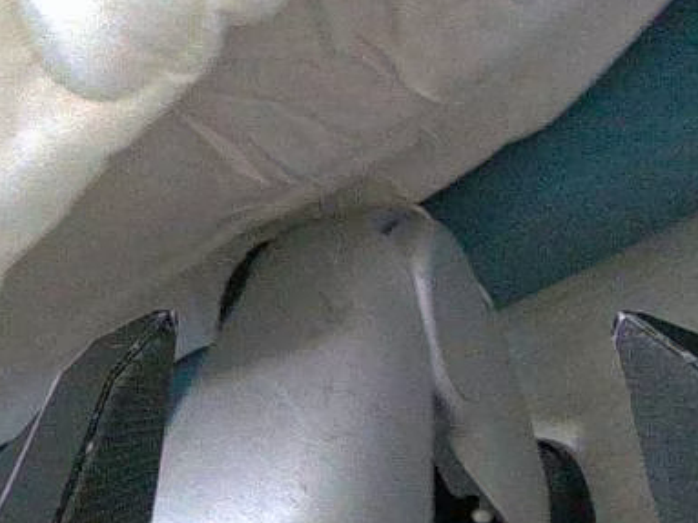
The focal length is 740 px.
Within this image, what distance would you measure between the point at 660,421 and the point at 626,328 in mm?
15

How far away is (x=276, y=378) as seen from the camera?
19.0 cm

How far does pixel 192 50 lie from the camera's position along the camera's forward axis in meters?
0.13

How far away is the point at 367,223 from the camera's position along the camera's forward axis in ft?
0.91

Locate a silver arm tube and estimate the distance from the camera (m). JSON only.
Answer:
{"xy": [296, 449], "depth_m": 0.167}

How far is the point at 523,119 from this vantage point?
1.077 ft

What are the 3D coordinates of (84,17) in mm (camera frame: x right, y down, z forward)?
(-42, -39, 114)

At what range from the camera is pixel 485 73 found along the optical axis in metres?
0.24

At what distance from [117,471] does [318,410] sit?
9.9cm

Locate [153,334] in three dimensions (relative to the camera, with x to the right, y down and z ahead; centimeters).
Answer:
(-2.6, 1.0, 10.0)

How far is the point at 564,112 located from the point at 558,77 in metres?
0.06

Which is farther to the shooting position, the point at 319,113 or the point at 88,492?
the point at 319,113

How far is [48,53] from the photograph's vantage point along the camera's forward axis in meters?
0.12

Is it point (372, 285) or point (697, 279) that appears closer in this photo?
point (372, 285)

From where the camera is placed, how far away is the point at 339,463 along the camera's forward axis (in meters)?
0.17

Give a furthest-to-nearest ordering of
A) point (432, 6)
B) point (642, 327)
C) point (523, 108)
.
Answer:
point (523, 108) → point (432, 6) → point (642, 327)

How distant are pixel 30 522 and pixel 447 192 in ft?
1.08

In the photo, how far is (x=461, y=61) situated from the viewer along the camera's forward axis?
228 mm
